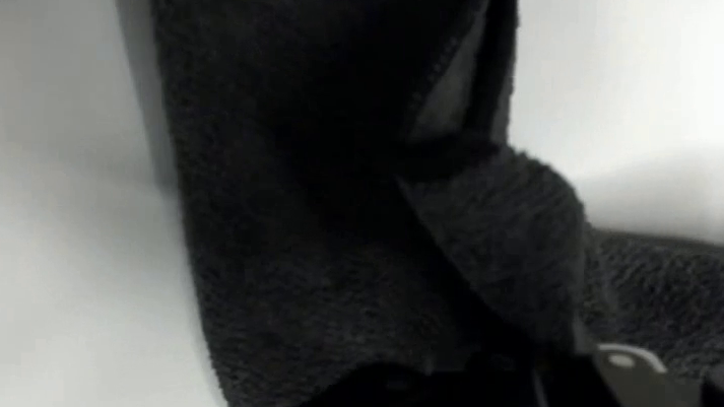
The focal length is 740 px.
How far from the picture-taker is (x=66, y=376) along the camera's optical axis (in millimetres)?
176

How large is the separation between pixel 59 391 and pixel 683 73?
0.17 m

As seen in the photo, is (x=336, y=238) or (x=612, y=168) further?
(x=612, y=168)

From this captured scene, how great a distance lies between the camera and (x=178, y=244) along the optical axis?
0.17 m

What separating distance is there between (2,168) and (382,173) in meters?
0.08

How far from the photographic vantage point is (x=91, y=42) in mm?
157

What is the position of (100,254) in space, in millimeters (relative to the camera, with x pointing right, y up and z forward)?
(-59, -12, 170)

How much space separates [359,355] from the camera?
0.18 meters

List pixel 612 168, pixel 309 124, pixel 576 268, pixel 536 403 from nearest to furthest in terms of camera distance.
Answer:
1. pixel 536 403
2. pixel 576 268
3. pixel 309 124
4. pixel 612 168

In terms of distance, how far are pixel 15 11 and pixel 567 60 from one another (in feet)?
0.41

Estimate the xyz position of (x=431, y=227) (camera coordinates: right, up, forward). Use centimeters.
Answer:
(1.4, -0.5, 15.5)

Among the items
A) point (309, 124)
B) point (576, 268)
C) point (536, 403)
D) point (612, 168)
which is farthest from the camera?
point (612, 168)

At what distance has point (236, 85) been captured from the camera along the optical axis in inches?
6.58

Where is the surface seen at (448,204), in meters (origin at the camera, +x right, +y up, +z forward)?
(0.018, 0.000, 0.152)

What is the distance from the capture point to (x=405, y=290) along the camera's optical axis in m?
0.17

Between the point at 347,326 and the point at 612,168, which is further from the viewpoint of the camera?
the point at 612,168

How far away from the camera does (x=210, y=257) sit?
0.571 ft

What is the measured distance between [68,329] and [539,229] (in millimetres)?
109

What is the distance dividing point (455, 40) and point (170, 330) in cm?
9.5

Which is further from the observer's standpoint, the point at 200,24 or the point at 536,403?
the point at 200,24

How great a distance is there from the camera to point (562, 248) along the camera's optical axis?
14.9 centimetres

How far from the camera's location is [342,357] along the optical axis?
18.0 cm

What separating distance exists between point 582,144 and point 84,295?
0.13m
